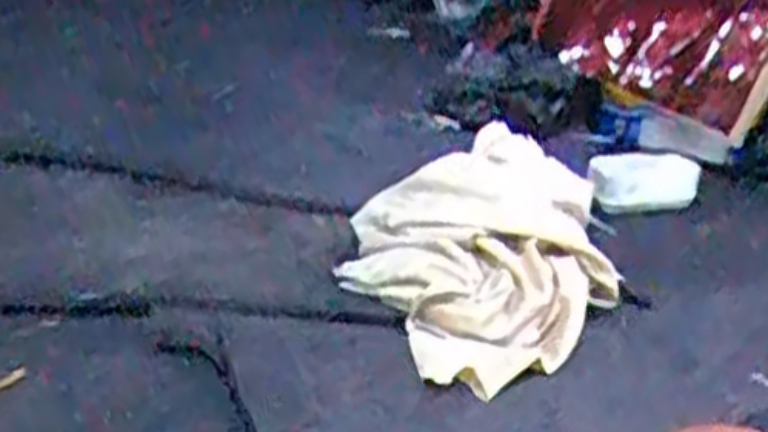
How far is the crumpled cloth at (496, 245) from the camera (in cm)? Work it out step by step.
Endpoints: (409, 344), (592, 183)
Real size ≈ 22.6 cm
Apparent size = √((592 - 409)² + (344 - 183)²) = 244 px
Focal length ≈ 1110 px
Distance = focal length × real size / apparent size = 1110 × 22.6 / 244 = 102.8 cm
